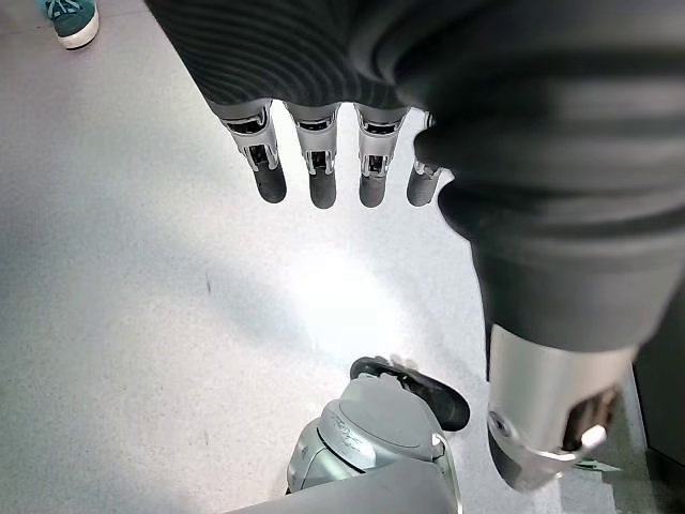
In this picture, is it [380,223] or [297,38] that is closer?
[297,38]

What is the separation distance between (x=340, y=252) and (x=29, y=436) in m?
0.653

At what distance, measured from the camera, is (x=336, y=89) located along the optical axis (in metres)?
0.073

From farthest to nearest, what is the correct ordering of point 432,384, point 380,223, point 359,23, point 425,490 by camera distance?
1. point 380,223
2. point 432,384
3. point 425,490
4. point 359,23

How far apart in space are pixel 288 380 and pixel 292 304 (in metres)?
0.136

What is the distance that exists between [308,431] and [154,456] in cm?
50.8

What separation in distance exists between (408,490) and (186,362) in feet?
1.810

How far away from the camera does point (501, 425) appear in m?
0.086

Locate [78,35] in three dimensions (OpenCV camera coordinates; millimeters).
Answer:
(-624, -564, 776)

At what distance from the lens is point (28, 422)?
611 mm

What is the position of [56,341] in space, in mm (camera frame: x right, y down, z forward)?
(-557, 120, 648)

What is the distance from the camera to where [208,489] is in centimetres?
55.7

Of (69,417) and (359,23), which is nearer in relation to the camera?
(359,23)

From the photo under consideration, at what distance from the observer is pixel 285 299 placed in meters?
0.636

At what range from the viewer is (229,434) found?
22.70 inches

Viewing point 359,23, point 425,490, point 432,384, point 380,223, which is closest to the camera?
point 359,23

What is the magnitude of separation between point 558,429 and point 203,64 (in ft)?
0.371

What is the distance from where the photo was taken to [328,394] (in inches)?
22.91

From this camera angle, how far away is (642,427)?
52.6 cm

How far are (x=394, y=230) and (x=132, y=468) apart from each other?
62.2 cm

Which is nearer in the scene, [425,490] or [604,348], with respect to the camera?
[604,348]

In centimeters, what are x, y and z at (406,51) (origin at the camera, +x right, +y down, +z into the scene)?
(0.9, -3.4, 5.0)

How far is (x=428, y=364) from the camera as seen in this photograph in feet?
1.907
